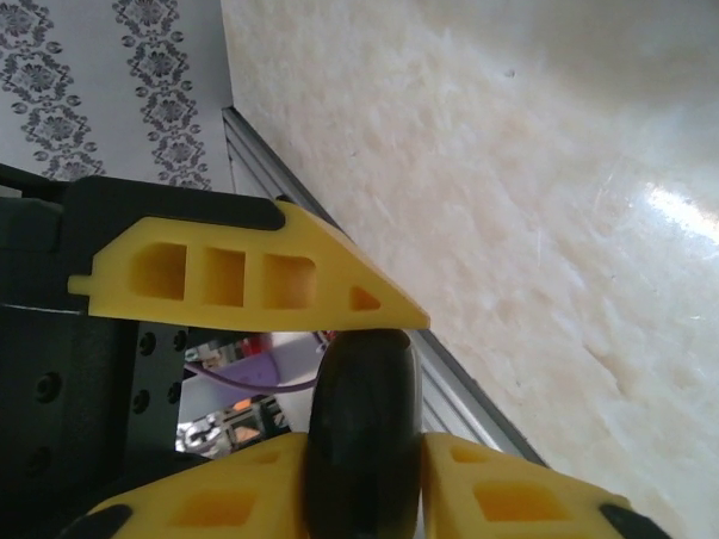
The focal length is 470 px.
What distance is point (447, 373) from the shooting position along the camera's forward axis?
0.32 m

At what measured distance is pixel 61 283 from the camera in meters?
0.09

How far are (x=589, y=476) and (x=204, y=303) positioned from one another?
21.8cm

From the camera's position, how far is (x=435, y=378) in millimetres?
337

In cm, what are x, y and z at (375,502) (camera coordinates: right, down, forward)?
(0.3, 3.9, 7.8)

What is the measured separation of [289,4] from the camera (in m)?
0.37

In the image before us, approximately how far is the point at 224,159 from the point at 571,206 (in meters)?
0.60

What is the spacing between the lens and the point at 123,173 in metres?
0.64

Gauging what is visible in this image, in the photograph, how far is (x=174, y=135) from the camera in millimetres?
642

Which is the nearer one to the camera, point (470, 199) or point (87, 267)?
point (87, 267)

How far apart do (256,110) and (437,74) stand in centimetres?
32.5

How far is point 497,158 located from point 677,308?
0.323 ft

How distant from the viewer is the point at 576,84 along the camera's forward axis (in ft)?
0.56

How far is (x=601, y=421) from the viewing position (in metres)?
0.21

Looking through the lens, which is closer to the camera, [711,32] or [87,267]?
[87,267]

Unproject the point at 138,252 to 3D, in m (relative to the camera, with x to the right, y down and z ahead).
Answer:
(-0.040, -0.003, 0.085)

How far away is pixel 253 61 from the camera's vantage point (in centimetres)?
47.9

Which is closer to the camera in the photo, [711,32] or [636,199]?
[711,32]

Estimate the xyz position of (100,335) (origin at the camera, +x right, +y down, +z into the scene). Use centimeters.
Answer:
(-6.3, 1.6, 11.3)

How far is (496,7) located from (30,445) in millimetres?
214

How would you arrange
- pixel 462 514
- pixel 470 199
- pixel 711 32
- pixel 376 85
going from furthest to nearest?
pixel 376 85, pixel 470 199, pixel 711 32, pixel 462 514

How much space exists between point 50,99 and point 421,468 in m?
0.64

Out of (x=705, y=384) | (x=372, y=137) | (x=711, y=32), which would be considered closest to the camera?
(x=711, y=32)
